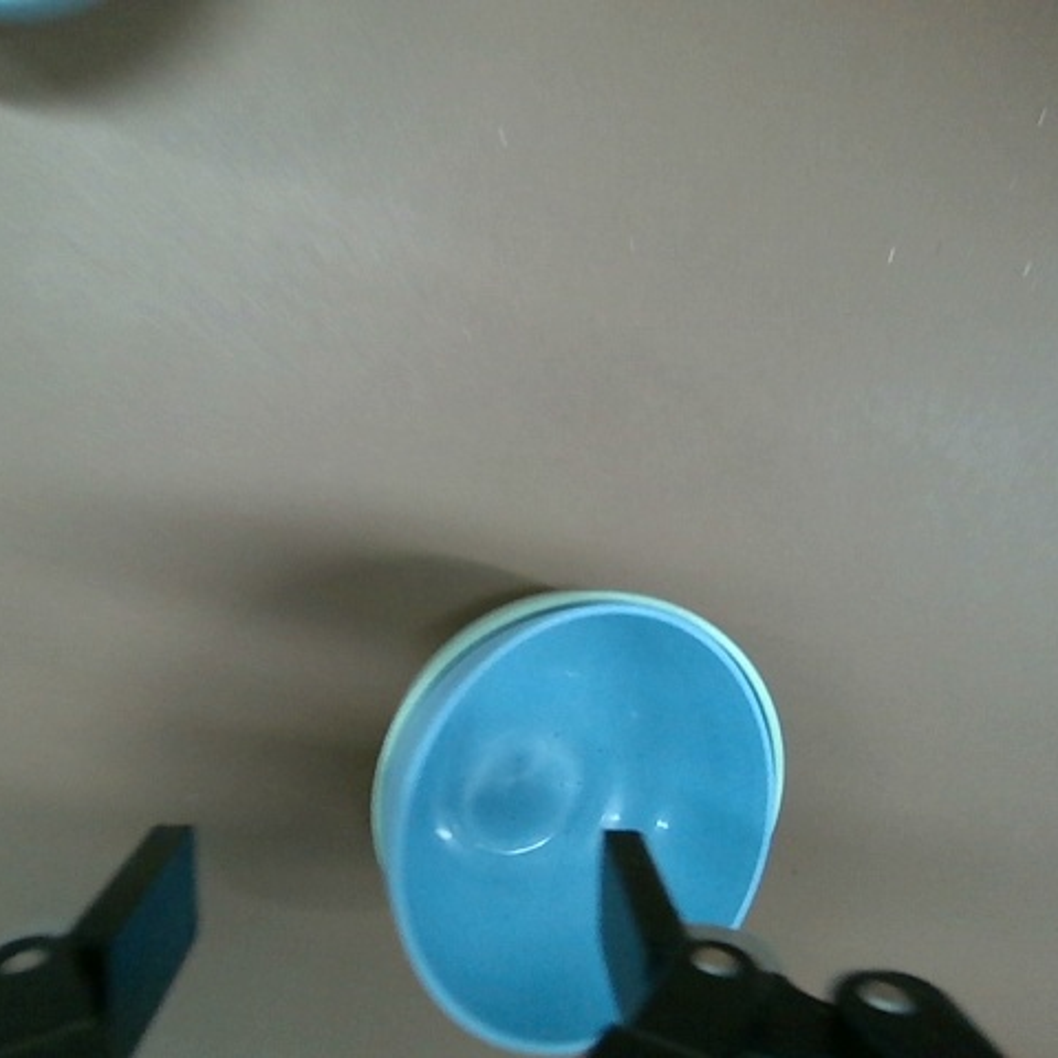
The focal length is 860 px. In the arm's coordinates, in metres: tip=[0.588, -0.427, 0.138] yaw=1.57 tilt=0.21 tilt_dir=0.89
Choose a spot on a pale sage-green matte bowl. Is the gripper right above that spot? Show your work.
Pale sage-green matte bowl: pixel (457, 644)
Spot straight below the gripper: (357, 630)
Error right in the image: about 0.026 m
Error up in the image: about 0.011 m
Image right, in the arm's axes = (cos(yaw), sin(yaw)) = (cos(1.57), sin(1.57)) = (0.001, 1.000)
Image up, in the arm's axes = (-sin(yaw), cos(yaw)) = (-1.000, 0.001)
Move = error right * image right + error up * image up = 0.026 * (0.001, 1.000) + 0.011 * (-1.000, 0.001) = (-0.011, 0.026) m
Goal = tip + move = (0.588, -0.427) + (-0.011, 0.026) = (0.577, -0.401) m
Distance to move = sqrt((-0.011)^2 + 0.026^2) = 0.028 m
Lined up (within 0.02 m)? 0.028 >= 0.02, so no
